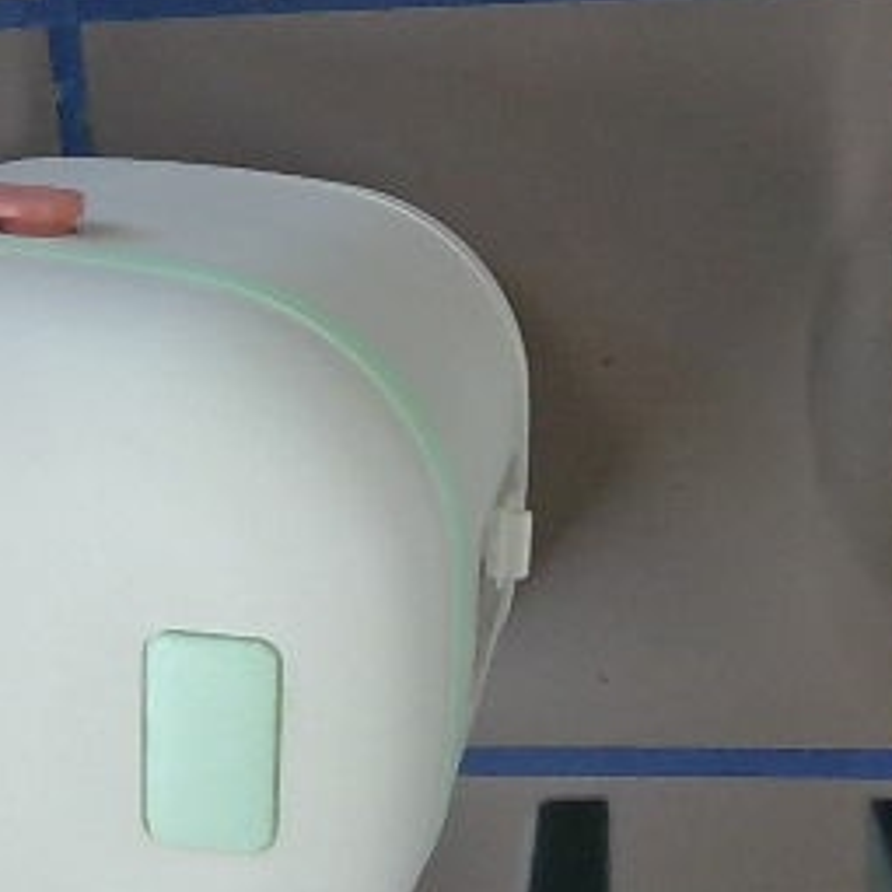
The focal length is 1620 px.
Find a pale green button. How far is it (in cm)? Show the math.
Position in the image: (208, 683)
Endpoints: (145, 741), (278, 741)
Apparent size = 278 - 145 = 133 px
Physical size ~ 2.5 cm
Distance = focal length * physical size / apparent size = 1620 * 2.5 / 133 = 30.5 cm
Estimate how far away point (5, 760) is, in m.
0.309
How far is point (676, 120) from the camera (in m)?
0.454
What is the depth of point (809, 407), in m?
0.471
